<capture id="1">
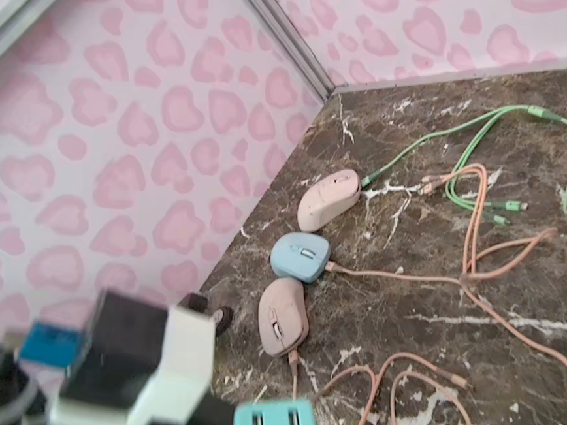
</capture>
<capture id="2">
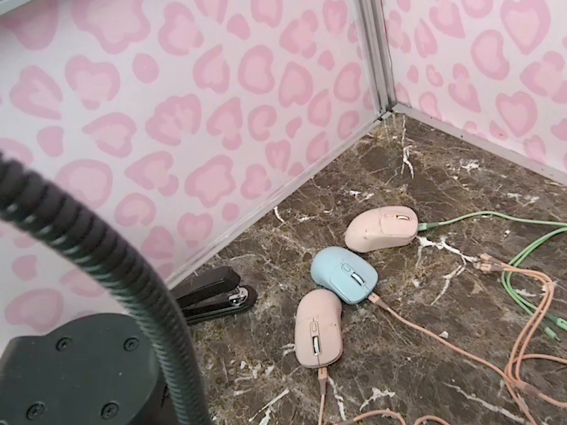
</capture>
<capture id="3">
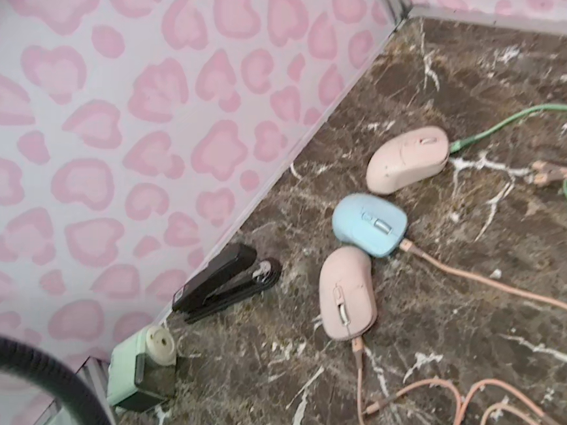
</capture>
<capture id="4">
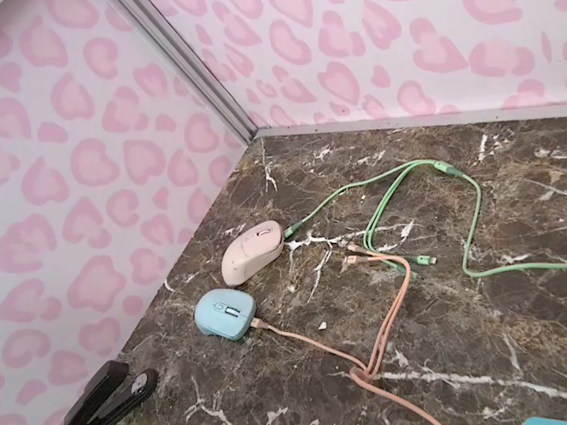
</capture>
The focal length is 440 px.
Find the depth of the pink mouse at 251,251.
About 61.6 cm.

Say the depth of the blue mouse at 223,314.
57.5 cm from the camera.

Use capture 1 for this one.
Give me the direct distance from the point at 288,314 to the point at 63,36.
Looks like 49.3 cm.

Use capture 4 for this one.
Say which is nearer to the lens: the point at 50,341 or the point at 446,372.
The point at 446,372, I think.

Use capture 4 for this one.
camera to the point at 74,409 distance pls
Looks like 63.2 cm.

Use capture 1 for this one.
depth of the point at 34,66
68.5 cm or so.

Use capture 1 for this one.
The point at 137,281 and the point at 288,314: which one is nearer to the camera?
Pretty sure it's the point at 288,314.

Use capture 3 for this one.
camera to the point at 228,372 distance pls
Its depth is about 53.7 cm.

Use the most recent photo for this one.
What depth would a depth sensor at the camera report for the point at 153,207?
It's 84.3 cm away.

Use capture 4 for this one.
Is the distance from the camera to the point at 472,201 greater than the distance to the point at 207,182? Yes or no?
no

